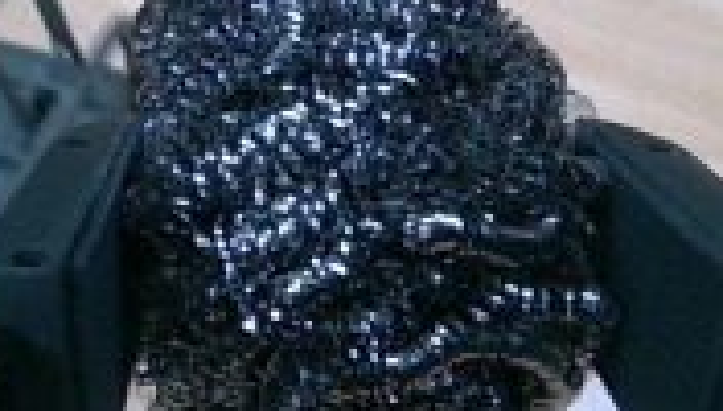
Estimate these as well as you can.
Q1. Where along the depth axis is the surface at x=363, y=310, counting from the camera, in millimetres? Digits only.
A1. 77

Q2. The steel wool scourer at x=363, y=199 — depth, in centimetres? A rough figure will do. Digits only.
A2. 8

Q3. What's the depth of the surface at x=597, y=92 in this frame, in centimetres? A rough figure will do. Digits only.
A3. 25

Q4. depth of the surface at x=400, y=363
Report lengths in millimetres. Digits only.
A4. 76

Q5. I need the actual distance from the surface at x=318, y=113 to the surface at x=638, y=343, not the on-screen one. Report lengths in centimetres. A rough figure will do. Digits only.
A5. 4

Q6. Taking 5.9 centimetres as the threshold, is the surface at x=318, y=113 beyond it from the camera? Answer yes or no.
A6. yes

